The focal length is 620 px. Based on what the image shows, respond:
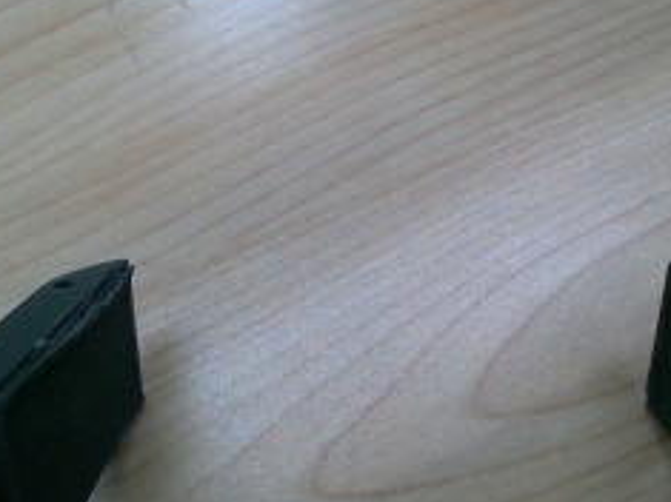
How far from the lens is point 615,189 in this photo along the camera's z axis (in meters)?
0.119

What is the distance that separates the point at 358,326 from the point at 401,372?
0.42 inches

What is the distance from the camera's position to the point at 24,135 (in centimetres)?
12.6

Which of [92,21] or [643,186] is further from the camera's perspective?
[92,21]

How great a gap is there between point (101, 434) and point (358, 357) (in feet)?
0.138

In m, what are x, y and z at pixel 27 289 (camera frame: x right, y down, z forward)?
(-0.054, 0.007, 0.109)

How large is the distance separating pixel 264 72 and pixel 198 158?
2.6 cm

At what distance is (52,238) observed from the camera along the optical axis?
114mm

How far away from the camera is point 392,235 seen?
0.114 m

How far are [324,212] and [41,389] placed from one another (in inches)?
2.49

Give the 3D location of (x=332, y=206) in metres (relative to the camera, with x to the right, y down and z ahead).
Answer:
(-0.001, -0.008, 0.117)

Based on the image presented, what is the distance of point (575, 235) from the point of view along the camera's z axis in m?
0.114

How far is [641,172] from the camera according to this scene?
4.76 inches

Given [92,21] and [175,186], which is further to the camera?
[92,21]

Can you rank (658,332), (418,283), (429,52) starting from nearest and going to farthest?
(658,332)
(418,283)
(429,52)

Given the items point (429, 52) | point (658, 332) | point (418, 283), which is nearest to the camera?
point (658, 332)

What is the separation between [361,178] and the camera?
0.120m

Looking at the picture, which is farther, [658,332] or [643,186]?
[643,186]

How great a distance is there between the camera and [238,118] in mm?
128

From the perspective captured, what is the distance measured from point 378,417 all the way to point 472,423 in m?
0.015

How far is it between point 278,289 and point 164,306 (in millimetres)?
20

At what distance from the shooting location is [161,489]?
0.306 ft

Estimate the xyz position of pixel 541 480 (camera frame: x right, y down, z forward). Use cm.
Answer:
(3.1, 3.5, 9.3)
